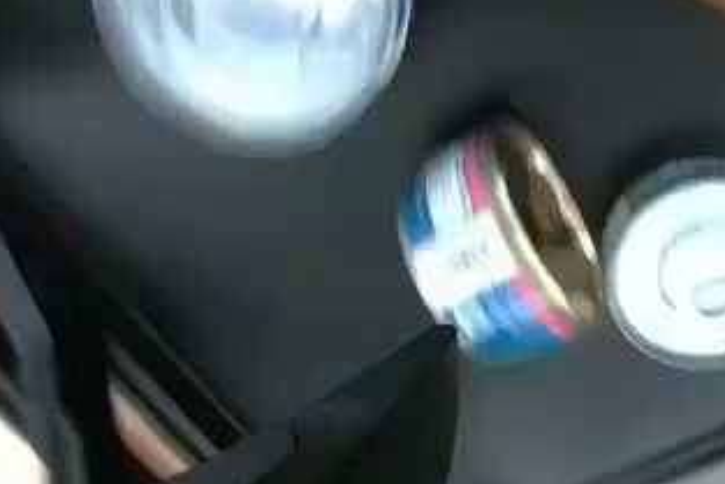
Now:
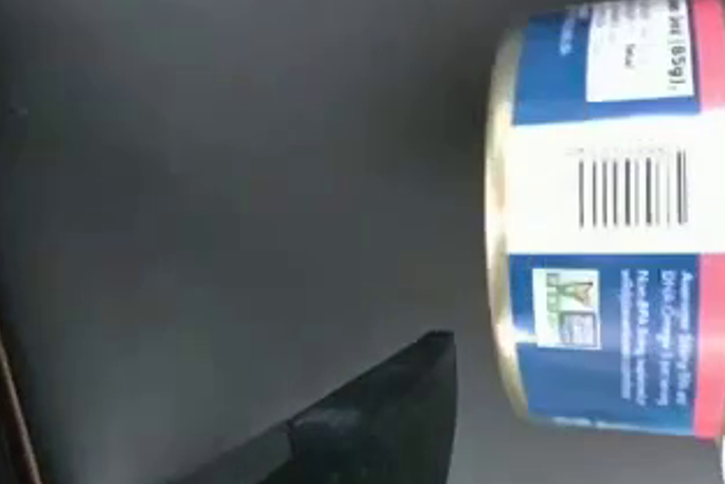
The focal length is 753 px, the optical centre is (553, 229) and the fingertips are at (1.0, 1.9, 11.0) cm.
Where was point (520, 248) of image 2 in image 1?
[440, 302]
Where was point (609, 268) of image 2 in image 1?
[478, 295]
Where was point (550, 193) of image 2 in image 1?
[439, 273]
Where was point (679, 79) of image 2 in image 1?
[465, 202]
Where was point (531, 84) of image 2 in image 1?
[410, 225]
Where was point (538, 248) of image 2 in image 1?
[447, 300]
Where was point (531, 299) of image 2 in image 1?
[456, 317]
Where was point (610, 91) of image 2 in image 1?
[441, 219]
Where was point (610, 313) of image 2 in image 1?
[490, 313]
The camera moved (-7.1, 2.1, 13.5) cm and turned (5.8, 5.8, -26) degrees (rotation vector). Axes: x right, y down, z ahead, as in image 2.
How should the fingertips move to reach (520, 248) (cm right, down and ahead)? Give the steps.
In image 1: (440, 302)
Lens distortion: small
Without the rotation = (440, 302) rotated by (-5.8, -5.8, 26) degrees = (323, 303)
Disparity in x = 323 − 520 = -197 px
Pixels from centre = 323 − 553 = -230 px
Depth = (focal length × move right − pixels from centre × move ahead) ÷ disparity = (753 × (-7.1) − (-230) × 13.5) ÷ (-197) = (-5346.3 − (-3105)) ÷ (-197) = -2241.3 ÷ (-197) = 11.4 cm
Right of the camera = (x − centre x) × depth ÷ focal length = (520 − 553) × 11.4 ÷ 753 = -0.5 cm
Down from the camera = (y − centre y) × depth ÷ focal length = (248 − 229) × 11.4 ÷ 753 = 0.3 cm
From the fingertips = (right, down, depth) − fingertips = (-0.5, 0.3, 11.4) − (1.0, 1.9, 11.0) = (-1.5, -1.6, 0.4) cm
Between the fingers? maybe
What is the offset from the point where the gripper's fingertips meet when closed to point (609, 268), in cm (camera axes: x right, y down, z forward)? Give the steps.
In image 1: (478, 295)
Lens distortion: small
Without the rotation = (478, 295) rotated by (-5.8, -5.8, 26) degrees = (362, 314)
Disparity in x = 362 − 609 = -247 px
Pixels from centre = 362 − 553 = -191 px
Depth = (focal length × move right − pixels from centre × move ahead) ÷ disparity = (753 × (-7.1) − (-191) × 13.5) ÷ (-247) = (-5346.3 − (-2578.5)) ÷ (-247) = -2767.8 ÷ (-247) = 11.2 cm
Right of the camera = (x − centre x) × depth ÷ focal length = (609 − 553) × 11.2 ÷ 753 = 0.8 cm
Down from the camera = (y − centre y) × depth ÷ focal length = (268 − 229) × 11.2 ÷ 753 = 0.6 cm
From the fingertips = (right, down, depth) − fingertips = (0.8, 0.6, 11.2) − (1.0, 1.9, 11.0) = (-0.2, -1.3, 0.2) cm
Between the fingers? maybe
